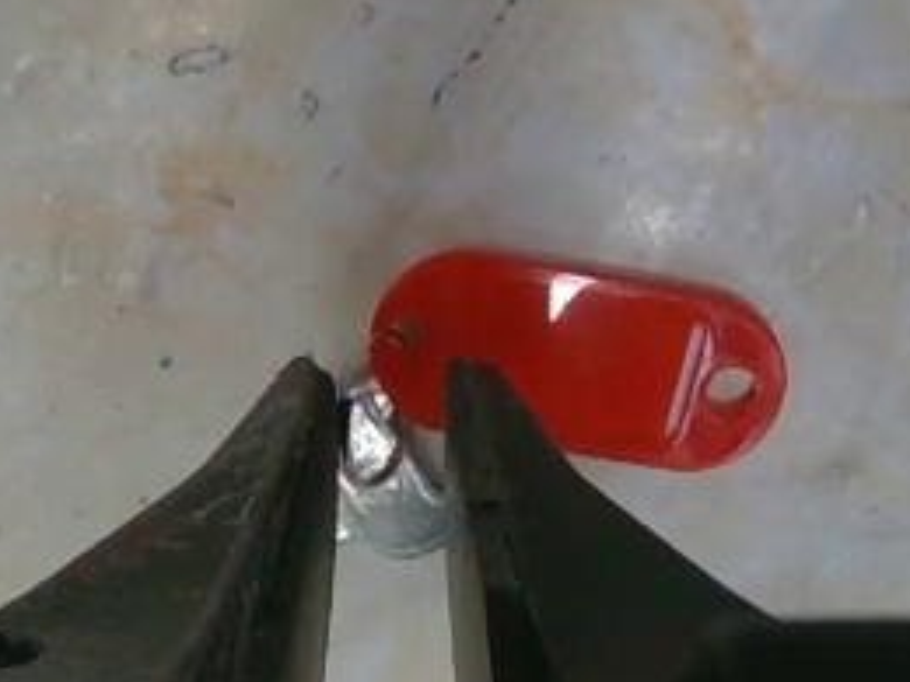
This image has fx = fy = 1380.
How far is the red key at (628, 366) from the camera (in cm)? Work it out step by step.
True span ~ 4.8 cm
Endpoints: (374, 321), (781, 393)
Apparent span = sqrt((781 - 374)**2 + (393 - 321)**2) = 413 px
Depth = focal length * true span / apparent span = 1380 * 4.8 / 413 = 16.0 cm
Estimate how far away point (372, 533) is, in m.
0.169
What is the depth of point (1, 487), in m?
0.167
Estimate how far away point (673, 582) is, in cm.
8.5
